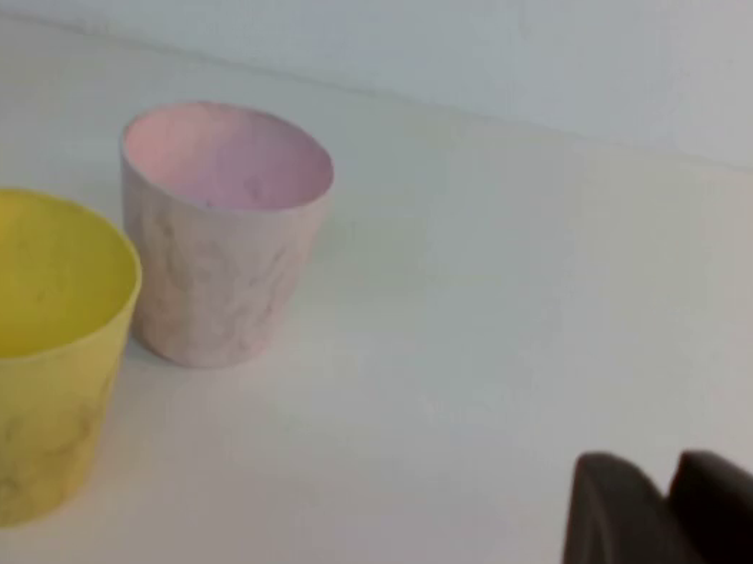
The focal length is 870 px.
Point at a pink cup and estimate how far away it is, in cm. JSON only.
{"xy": [228, 183], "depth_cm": 36.1}
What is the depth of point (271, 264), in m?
0.312
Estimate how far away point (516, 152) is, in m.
0.573
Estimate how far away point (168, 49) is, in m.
0.586
